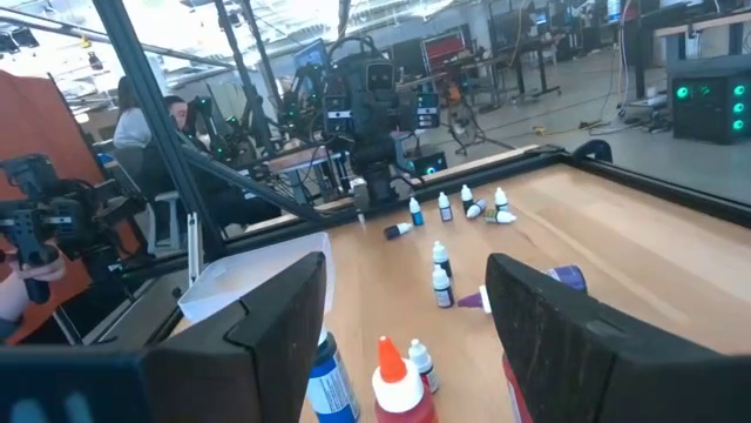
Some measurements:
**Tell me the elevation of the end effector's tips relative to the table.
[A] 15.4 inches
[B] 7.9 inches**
[B]

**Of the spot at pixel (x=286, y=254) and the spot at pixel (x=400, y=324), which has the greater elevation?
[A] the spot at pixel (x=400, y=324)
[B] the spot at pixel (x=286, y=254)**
[B]

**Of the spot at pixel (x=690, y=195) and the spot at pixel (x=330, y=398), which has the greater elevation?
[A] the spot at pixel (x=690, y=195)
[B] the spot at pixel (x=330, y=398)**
[B]

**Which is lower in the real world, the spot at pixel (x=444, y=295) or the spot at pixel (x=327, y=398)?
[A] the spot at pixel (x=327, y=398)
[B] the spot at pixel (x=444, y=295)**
[B]

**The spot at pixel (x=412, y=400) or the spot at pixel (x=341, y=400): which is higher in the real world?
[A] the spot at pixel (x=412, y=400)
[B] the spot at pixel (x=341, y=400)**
[A]

